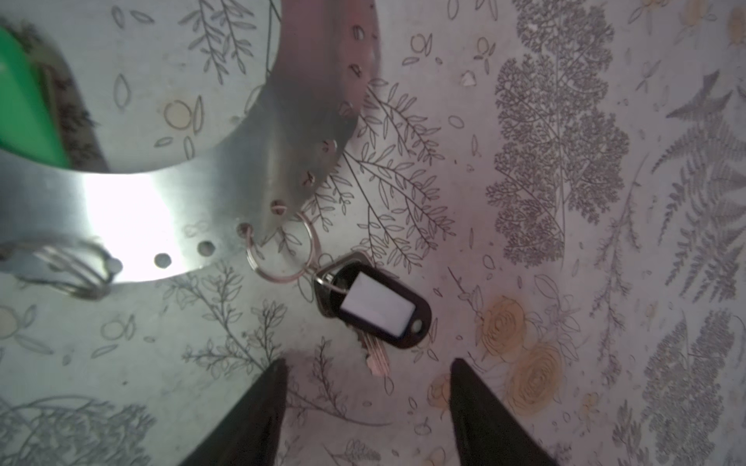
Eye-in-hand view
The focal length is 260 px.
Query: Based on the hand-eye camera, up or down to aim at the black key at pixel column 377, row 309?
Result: Up
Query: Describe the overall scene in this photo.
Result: A curved, shiny metal piece with holes along its edge lies on a pale surface printed with plants, with a key ring and a black tag with a white label beside it. Part of a bright green object shows at the left, and two dark gripper fingers reach in from the bottom edge.
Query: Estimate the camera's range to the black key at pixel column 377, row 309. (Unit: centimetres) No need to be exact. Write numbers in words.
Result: Ten centimetres
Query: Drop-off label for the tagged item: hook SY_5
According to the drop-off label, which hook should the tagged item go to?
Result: Hook SY_5
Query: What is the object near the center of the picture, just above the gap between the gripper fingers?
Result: A black key tag
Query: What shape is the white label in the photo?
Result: Rectangular
